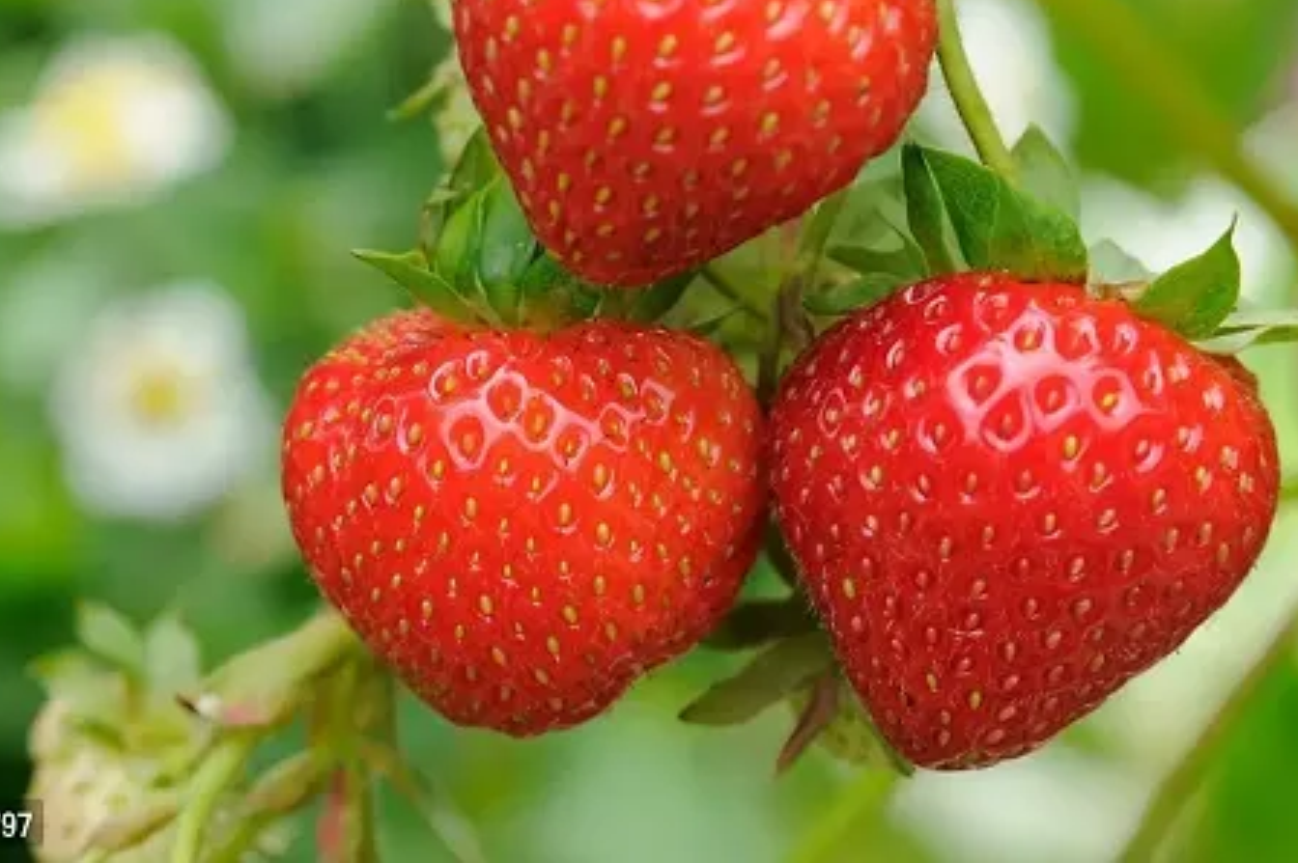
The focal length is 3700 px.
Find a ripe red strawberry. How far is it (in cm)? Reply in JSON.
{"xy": [1015, 505], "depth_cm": 23.9}
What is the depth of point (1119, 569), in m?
0.240
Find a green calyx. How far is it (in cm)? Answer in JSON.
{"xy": [1050, 250], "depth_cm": 24.6}
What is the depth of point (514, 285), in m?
0.253
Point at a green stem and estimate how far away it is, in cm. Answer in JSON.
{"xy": [1229, 160], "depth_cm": 33.3}
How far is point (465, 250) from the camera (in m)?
0.252
